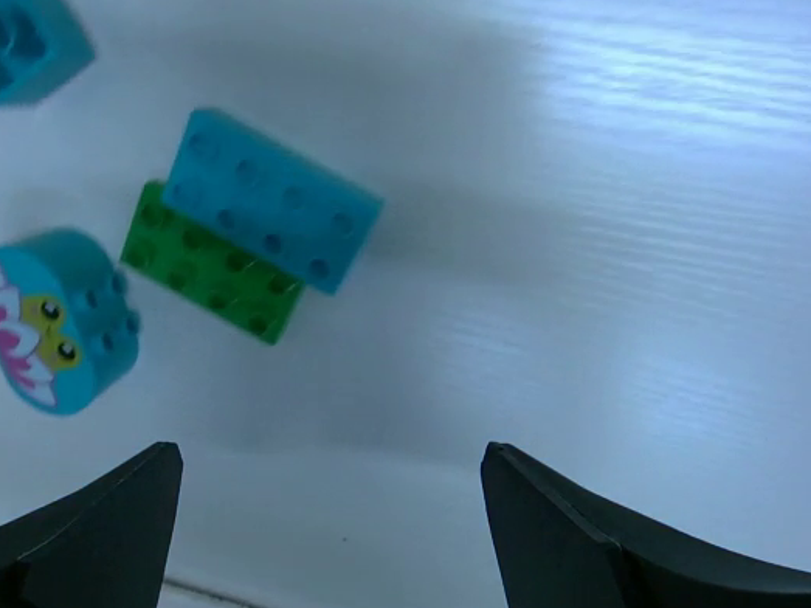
Is the left half of the image free of the long green brick located at column 166, row 248?
no
If the small teal brick located at column 290, row 211 were moved halfway toward the long green brick located at column 166, row 248, would it then be right of the long green brick located at column 166, row 248 in the camera's view?
yes
